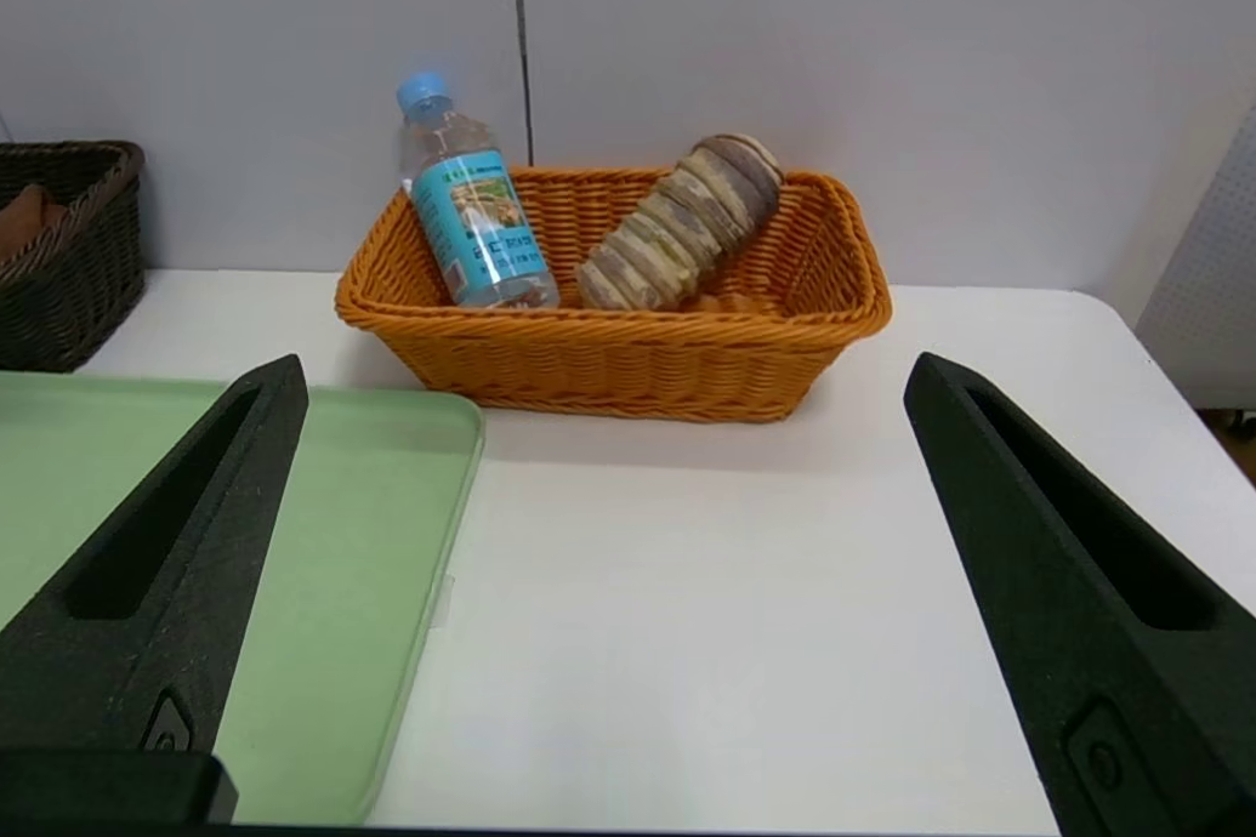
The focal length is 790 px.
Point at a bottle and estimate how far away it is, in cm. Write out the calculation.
Position in the image: (456, 182)
Opposite edges: (420, 217), (509, 180)
Size in the image = √((509 - 420)² + (217 - 180)²) = 96 px
Actual size ≈ 6.0 cm
Distance = focal length · actual size / size in the image = 790 · 6.0 / 96 = 49.4 cm
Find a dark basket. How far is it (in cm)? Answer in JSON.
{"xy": [24, 315], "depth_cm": 48.6}
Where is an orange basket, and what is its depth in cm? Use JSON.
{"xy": [634, 364], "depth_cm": 42.2}
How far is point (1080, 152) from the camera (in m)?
0.49
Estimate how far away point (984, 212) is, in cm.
52.6
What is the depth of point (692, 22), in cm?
47.7
